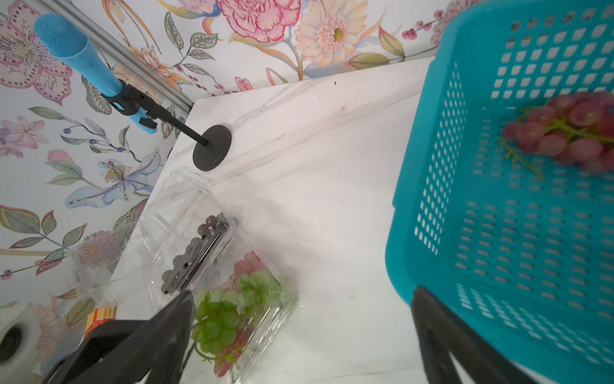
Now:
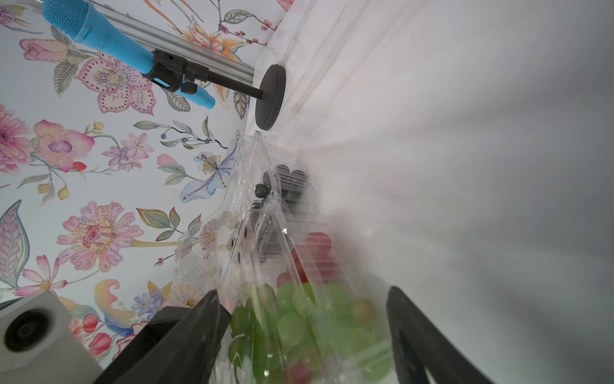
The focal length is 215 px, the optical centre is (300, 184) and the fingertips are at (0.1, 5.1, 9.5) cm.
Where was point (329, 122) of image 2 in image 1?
[262, 196]
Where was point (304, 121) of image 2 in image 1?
[243, 185]
